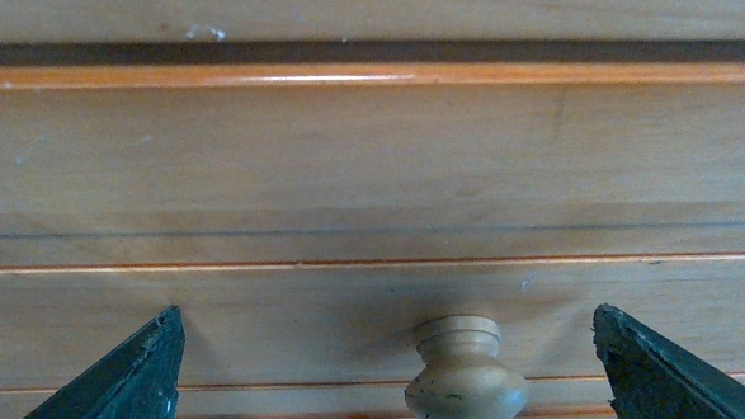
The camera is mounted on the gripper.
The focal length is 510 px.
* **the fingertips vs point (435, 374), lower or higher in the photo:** Higher
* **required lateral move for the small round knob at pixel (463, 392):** Right
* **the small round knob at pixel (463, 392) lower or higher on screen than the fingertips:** Lower
